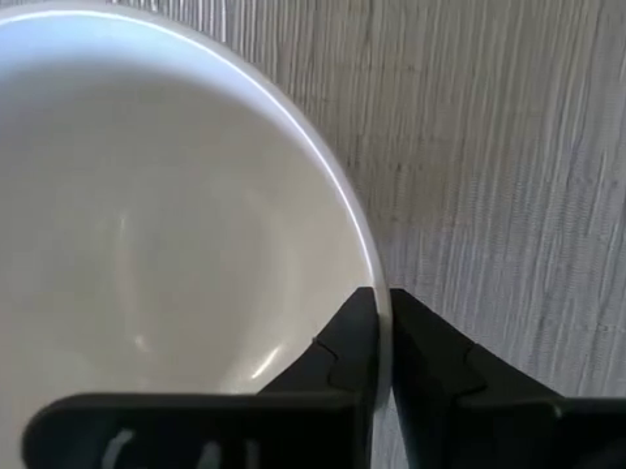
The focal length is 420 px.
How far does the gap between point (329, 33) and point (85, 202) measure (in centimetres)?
11.3

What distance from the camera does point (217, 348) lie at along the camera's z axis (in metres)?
0.17

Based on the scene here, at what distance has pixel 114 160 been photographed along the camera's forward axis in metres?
0.15

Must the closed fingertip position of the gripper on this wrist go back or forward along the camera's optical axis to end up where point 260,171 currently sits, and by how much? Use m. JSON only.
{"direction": "forward", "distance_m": 0.035}

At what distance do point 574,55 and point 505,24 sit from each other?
2.9 cm

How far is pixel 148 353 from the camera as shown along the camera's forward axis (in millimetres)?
169

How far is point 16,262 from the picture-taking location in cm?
15.7

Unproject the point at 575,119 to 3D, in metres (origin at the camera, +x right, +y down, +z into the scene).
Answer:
(0.104, -0.046, 0.159)

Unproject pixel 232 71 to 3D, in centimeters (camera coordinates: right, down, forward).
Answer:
(-2.1, -4.3, 11.2)

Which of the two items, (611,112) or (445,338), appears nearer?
(445,338)

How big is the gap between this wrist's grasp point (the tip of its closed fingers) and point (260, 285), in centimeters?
6.2

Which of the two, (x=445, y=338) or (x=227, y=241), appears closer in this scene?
(x=445, y=338)

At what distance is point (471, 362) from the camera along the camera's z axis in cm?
6.5

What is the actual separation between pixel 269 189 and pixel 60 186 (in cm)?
7.3

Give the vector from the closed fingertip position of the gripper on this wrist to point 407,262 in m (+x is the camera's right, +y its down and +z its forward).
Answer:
(0.022, -0.008, 0.073)

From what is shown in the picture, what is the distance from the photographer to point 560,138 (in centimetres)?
16.1

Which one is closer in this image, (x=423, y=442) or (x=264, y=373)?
(x=423, y=442)

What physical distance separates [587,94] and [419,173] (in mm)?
72

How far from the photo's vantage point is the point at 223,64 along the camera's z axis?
111mm

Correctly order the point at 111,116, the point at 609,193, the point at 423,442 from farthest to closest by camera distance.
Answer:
the point at 609,193, the point at 111,116, the point at 423,442

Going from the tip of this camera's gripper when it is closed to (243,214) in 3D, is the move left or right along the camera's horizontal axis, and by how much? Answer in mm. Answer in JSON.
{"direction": "left", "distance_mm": 44}

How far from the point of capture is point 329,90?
0.17 m

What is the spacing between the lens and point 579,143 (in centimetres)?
16.0

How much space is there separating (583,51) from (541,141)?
36mm

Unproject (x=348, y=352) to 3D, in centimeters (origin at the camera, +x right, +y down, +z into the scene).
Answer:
(0.6, 2.0, 7.0)

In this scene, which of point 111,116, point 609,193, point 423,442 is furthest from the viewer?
point 609,193

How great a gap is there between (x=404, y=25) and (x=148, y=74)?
0.10 metres
